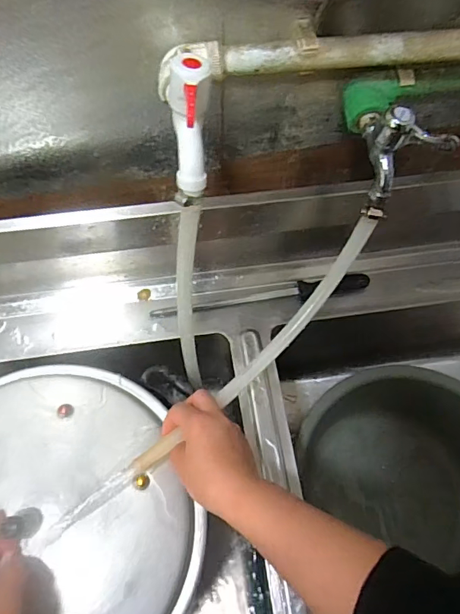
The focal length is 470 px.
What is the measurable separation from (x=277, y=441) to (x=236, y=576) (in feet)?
0.812

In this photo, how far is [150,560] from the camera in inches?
17.94

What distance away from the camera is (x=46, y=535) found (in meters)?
0.442

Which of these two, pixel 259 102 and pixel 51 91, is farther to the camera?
pixel 259 102

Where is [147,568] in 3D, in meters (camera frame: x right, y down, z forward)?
(-0.080, 0.253, 0.453)

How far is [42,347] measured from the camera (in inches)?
21.72

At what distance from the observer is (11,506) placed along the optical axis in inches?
17.93

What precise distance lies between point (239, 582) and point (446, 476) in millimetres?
345

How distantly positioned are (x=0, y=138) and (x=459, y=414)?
69.0 cm

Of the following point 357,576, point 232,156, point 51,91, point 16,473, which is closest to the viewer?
point 357,576

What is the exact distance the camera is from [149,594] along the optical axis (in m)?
0.447

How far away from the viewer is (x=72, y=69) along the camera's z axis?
0.415 meters

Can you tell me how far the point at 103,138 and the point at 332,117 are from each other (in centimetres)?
25.0

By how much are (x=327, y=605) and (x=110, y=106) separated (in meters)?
0.462

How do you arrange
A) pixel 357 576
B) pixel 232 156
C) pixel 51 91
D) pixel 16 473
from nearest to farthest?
pixel 357 576
pixel 51 91
pixel 16 473
pixel 232 156

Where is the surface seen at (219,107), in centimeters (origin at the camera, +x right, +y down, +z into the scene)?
(-1.1, -20.3, 47.8)

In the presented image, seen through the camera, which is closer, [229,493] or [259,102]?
[229,493]

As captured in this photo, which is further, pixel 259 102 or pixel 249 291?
pixel 249 291

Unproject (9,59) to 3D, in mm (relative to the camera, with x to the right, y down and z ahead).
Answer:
(-186, -209, 395)

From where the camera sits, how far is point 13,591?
382 millimetres

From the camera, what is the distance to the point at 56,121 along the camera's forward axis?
456 mm

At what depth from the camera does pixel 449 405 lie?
0.704 metres

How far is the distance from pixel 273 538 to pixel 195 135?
0.311m
